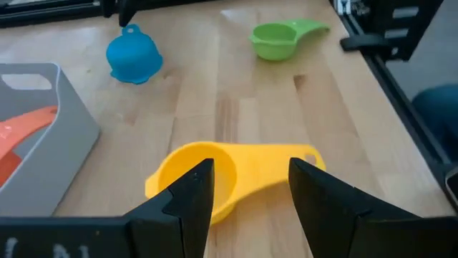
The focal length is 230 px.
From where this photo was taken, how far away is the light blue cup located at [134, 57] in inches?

12

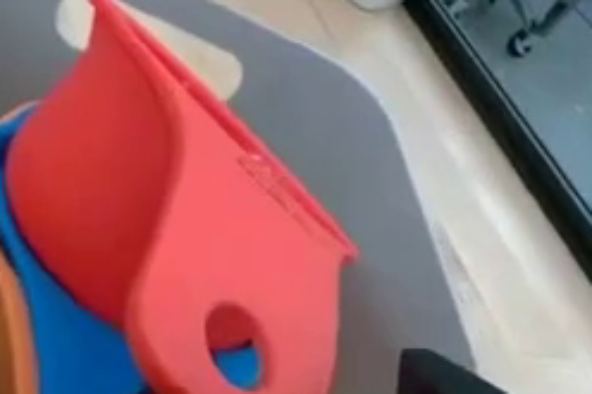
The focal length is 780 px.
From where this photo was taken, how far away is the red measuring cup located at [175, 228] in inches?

4

